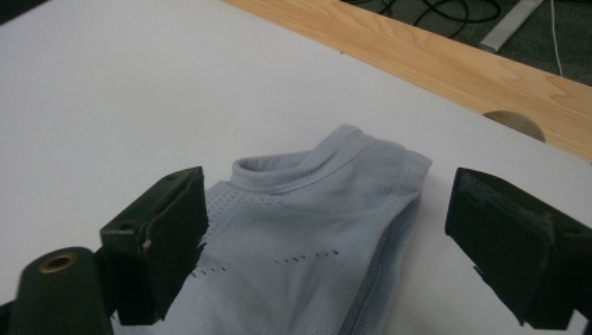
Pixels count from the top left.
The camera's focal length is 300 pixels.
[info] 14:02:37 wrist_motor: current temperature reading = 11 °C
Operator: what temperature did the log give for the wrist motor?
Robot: the log gave 11 °C for the wrist motor.
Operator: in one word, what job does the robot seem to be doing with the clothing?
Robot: folding
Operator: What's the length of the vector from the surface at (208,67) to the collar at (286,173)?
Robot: Approximately 163 millimeters.
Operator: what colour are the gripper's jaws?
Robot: they're a very dark green, almost black.
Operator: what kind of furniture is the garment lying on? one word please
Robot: table
